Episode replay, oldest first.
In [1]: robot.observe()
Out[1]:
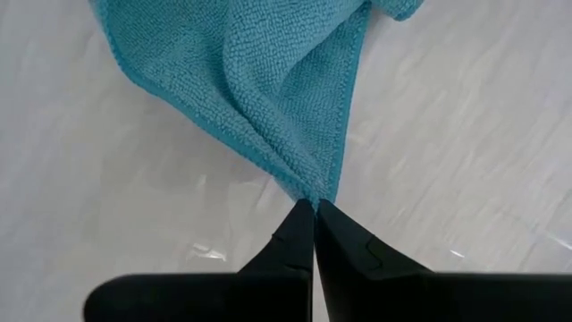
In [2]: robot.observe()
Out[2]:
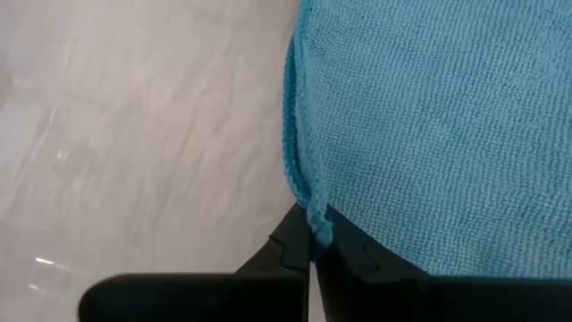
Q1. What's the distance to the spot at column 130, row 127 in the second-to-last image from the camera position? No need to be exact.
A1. Approximately 15 cm

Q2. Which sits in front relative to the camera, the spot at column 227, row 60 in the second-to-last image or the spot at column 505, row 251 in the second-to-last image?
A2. The spot at column 227, row 60 in the second-to-last image

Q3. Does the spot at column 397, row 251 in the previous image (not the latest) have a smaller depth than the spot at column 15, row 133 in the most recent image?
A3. Yes

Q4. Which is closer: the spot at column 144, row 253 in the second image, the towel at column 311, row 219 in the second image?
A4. The towel at column 311, row 219 in the second image

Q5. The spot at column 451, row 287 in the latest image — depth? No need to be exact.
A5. Approximately 4 cm

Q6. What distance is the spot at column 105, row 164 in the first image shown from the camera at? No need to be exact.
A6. Approximately 15 cm

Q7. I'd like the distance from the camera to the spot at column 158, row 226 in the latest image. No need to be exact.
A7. Approximately 14 cm

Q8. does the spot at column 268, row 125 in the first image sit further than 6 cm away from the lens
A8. Yes

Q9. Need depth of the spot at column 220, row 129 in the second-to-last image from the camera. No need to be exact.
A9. Approximately 13 cm

